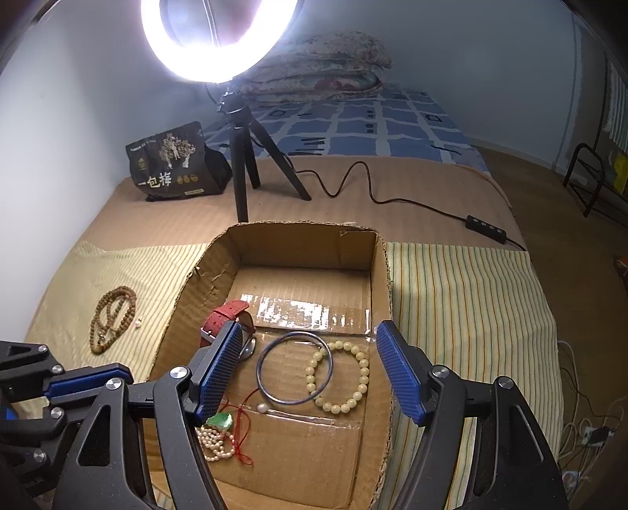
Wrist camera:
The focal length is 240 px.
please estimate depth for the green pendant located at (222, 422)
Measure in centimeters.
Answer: about 16 cm
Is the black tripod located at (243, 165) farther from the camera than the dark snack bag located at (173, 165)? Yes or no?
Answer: no
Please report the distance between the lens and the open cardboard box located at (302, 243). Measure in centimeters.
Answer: about 25 cm
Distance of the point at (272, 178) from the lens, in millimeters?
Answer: about 432 mm
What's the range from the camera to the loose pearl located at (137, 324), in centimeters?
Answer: about 25 cm
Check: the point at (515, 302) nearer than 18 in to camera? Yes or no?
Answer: yes
